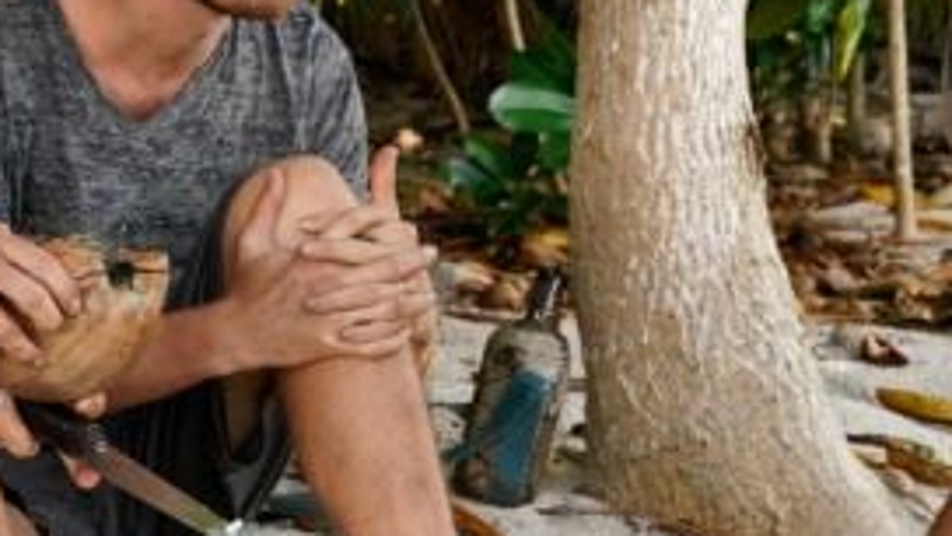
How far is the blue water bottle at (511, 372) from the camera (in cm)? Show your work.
Opposite edges: (553, 267), (488, 504)
True span: about 35.7 cm
Span in pixels = sqrt((553 - 488)^2 + (504 - 267)^2) = 246 px
Focal length: about 2510 px
Distance from the camera = focal length * true span / span in pixels = 2510 * 35.7 / 246 = 364.3 cm
